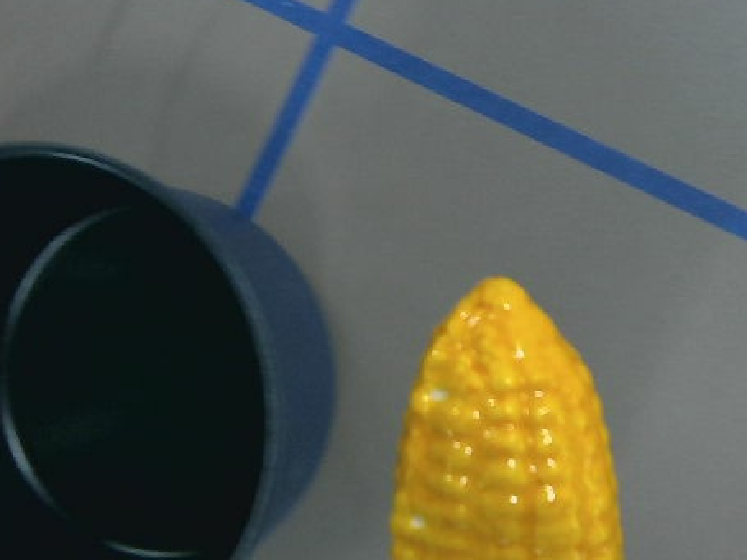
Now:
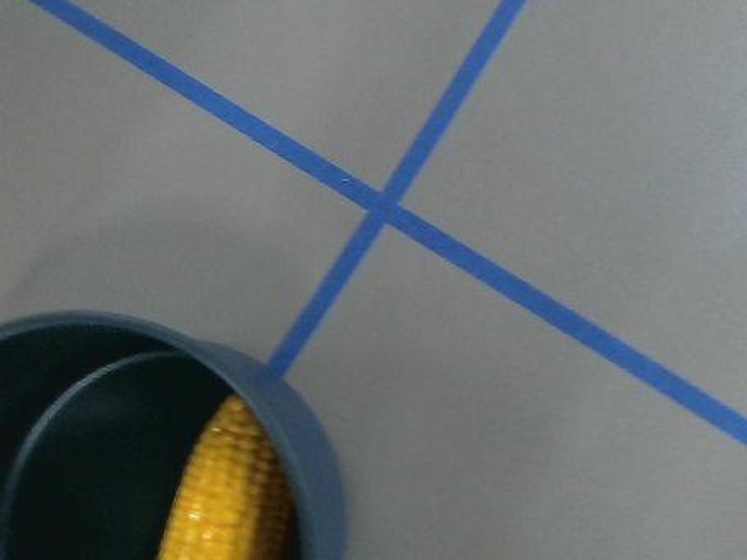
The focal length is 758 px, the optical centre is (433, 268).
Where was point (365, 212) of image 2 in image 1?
[312, 36]
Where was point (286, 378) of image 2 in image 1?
[257, 220]
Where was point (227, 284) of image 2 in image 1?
[185, 132]
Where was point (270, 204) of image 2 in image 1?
[216, 43]
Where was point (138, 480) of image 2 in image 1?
[126, 333]
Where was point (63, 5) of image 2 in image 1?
out of view
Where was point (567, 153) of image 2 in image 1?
out of view
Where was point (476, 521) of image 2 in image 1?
hidden
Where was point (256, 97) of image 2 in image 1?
out of view
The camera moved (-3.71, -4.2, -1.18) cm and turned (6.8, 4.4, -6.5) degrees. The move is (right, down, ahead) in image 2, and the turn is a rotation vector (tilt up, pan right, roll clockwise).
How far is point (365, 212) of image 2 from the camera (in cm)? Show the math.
Same point in image 1: (312, 36)
Lens distortion: small
Without the rotation = (312, 36) rotated by (-6.8, -4.4, 6.5) degrees = (278, 114)
Shift in y = 114 - 212 = -98 px
Pixels from centre = 114 - 268 = -154 px
Depth = (focal length · move down - pixels from centre · move ahead) / shift = (758 · (-4.2) - (-154) · (-1.18)) / (-98) = (-3183.6 - 181.72) / (-98) = -3365.32 / (-98) = 34.3 cm
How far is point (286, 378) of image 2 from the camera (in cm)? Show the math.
Same point in image 1: (257, 220)
Lens distortion: small
Without the rotation = (257, 220) rotated by (-6.8, -4.4, 6.5) degrees = (197, 287)
Shift in y = 287 - 378 = -91 px
Pixels from centre = 287 - 268 = 19 px
Depth = (focal length · move down - pixels from centre · move ahead) / shift = (758 · (-4.2) - 19 · (-1.18)) / (-91) = (-3183.6 - (-22.42)) / (-91) = -3161.18 / (-91) = 34.7 cm
